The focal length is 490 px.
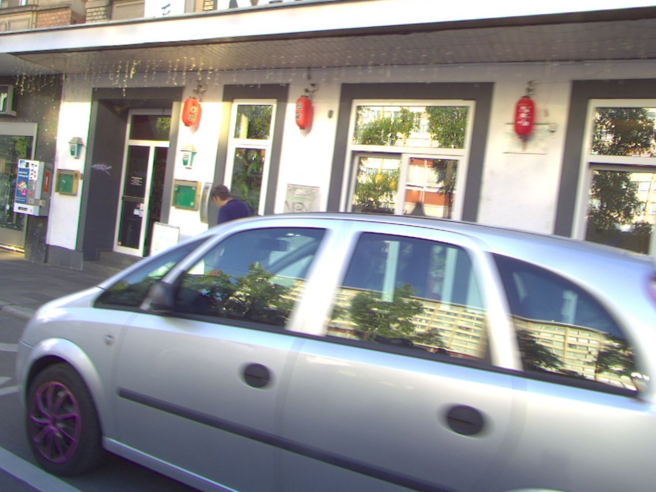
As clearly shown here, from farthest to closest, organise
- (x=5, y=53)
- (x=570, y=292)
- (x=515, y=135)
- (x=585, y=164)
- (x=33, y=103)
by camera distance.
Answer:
(x=33, y=103), (x=5, y=53), (x=515, y=135), (x=585, y=164), (x=570, y=292)

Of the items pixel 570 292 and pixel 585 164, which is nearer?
pixel 570 292

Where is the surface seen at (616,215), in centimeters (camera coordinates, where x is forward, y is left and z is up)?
(978, -590, 60)

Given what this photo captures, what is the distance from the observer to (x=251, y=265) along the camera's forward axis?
13.1ft

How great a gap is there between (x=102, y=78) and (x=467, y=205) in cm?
740

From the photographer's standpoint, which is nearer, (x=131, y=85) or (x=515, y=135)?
(x=515, y=135)

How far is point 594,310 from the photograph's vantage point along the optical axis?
1.73m

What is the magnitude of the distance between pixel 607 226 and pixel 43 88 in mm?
11841

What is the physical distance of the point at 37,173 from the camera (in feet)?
32.2

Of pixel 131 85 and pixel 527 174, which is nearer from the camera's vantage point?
pixel 527 174

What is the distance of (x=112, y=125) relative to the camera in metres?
9.90

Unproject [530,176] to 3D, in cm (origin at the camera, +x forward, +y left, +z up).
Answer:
(579, -244, 80)

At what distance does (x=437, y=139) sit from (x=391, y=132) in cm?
110

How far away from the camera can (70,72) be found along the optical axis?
9701 mm

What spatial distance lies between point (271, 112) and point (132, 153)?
13.5ft

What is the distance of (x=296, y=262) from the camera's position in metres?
3.70

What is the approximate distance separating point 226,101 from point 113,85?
266 cm

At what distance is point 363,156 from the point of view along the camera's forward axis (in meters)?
7.01

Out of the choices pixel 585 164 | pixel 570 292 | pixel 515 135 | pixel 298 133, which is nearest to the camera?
pixel 570 292

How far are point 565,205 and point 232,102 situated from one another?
17.0ft

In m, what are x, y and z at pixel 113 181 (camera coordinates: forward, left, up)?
(10.09, 4.26, 1.24)

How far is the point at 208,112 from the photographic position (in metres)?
8.27

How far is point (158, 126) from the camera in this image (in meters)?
11.8
